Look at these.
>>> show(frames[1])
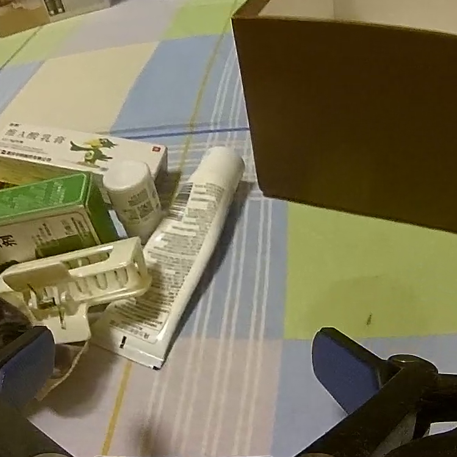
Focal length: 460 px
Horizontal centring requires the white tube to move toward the right.
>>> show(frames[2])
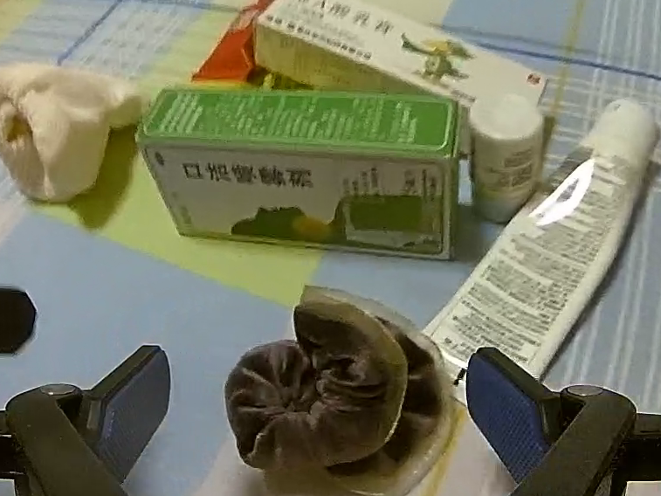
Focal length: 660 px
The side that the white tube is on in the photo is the right.
